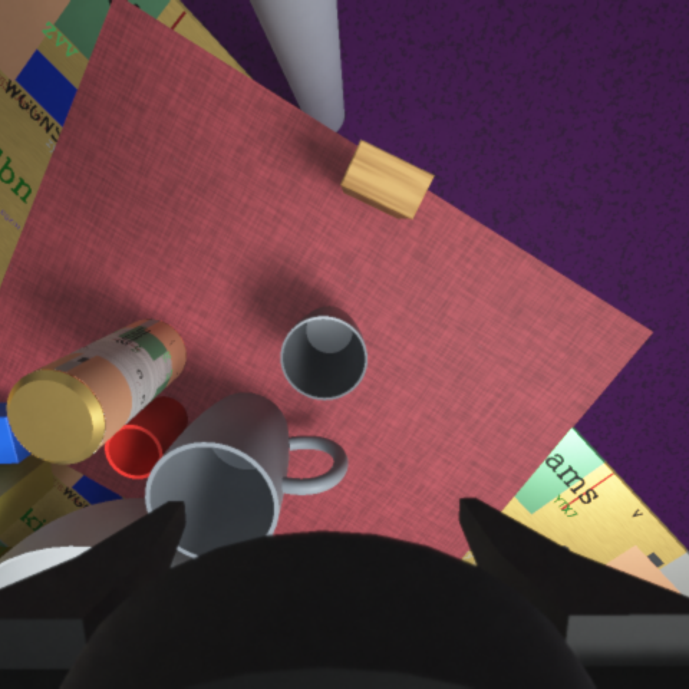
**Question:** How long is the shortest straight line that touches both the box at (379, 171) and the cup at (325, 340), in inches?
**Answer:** 3 inches

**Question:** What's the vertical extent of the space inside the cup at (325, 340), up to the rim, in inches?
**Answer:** 3 inches

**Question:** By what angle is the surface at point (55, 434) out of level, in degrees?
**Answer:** 0°

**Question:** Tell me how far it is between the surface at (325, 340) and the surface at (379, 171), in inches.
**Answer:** 6 inches

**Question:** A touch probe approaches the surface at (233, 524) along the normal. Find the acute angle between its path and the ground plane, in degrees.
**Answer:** 2°

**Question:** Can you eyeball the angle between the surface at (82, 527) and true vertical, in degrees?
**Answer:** 4°

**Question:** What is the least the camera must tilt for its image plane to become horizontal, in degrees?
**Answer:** 15°

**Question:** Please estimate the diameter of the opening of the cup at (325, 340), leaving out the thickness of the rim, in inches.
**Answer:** 2 inches

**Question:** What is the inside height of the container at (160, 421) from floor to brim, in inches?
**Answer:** 2 inches

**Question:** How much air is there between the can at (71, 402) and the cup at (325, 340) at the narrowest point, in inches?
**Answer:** 3 inches

